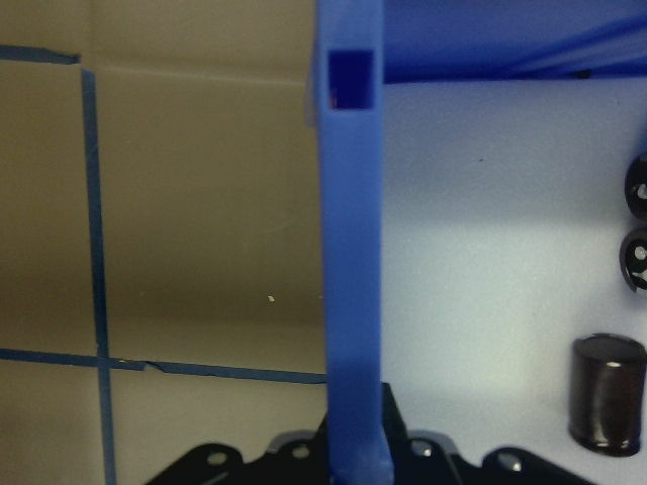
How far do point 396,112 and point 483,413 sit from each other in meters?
0.219

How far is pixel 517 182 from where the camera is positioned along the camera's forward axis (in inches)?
11.74

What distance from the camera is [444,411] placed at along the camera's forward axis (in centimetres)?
33.5

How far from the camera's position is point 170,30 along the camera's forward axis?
32.7 centimetres

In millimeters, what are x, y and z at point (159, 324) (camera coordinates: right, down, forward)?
(-137, 68, 380)

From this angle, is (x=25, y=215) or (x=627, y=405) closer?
(x=627, y=405)

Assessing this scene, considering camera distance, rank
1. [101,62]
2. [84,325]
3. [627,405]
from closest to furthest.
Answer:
1. [627,405]
2. [101,62]
3. [84,325]

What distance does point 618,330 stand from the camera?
12.34 inches

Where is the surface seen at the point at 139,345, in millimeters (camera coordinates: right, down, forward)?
(-155, 85, 385)

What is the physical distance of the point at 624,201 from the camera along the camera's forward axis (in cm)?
29.1

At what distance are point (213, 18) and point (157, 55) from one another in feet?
0.157

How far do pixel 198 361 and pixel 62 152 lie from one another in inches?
7.61

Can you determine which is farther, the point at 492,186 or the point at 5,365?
the point at 5,365

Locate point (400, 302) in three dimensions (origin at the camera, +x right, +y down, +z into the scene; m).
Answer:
(0.050, 0.041, 0.317)

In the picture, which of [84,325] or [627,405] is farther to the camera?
[84,325]

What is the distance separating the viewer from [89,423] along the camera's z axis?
0.403 m

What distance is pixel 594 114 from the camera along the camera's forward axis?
0.941ft

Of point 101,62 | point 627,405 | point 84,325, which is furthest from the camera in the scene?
point 84,325

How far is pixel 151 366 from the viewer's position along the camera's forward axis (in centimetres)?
38.9

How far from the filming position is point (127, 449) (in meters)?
0.409

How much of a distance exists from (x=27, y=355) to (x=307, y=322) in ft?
0.775

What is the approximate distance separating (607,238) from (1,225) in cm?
43.8

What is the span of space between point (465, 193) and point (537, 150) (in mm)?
51
